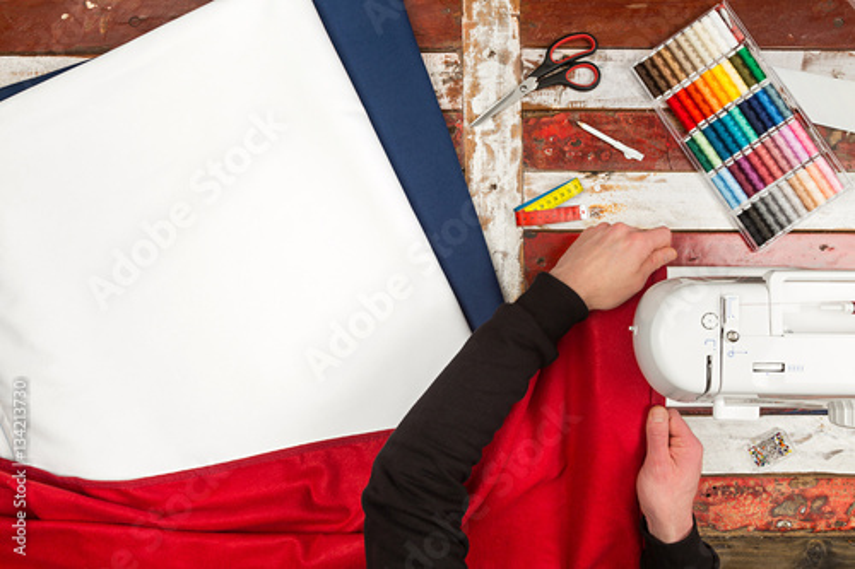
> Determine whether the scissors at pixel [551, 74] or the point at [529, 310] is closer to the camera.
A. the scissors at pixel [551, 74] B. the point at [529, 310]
B
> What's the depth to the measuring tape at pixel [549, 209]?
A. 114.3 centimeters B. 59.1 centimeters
A
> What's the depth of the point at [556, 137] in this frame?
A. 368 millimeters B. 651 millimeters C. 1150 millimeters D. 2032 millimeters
C
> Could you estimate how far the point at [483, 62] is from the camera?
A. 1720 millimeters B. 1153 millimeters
B
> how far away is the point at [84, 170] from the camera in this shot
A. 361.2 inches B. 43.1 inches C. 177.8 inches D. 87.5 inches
B
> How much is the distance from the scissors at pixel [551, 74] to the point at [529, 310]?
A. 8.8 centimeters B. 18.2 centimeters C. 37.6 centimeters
C
